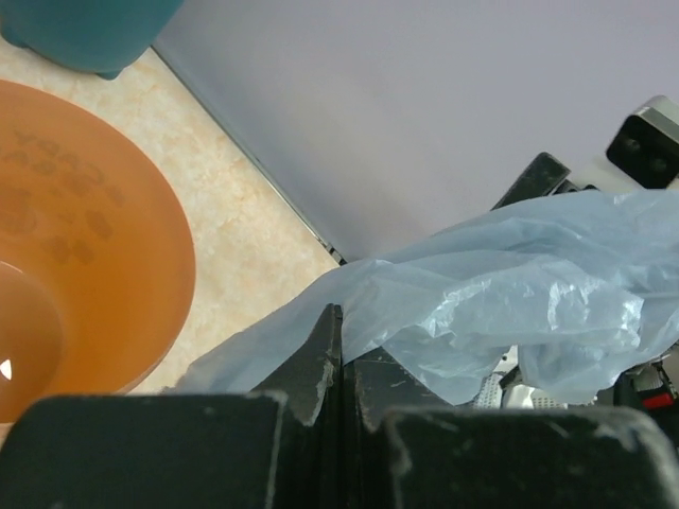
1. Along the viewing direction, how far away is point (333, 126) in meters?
0.809 m
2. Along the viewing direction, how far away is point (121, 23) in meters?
0.578 m
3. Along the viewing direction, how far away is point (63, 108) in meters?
0.346 m
